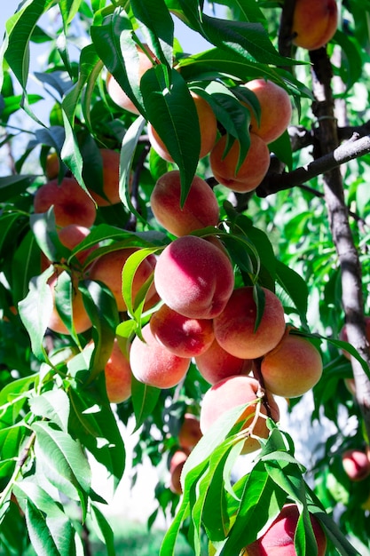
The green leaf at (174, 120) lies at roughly 0.782 metres from the camera.
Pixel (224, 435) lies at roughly 0.795 metres from the camera.
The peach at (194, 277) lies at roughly 0.855 metres from the camera.
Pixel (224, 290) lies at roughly 0.869 metres from the camera.
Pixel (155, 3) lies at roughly 0.746 metres from the camera.
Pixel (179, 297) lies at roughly 0.852 metres from the camera.
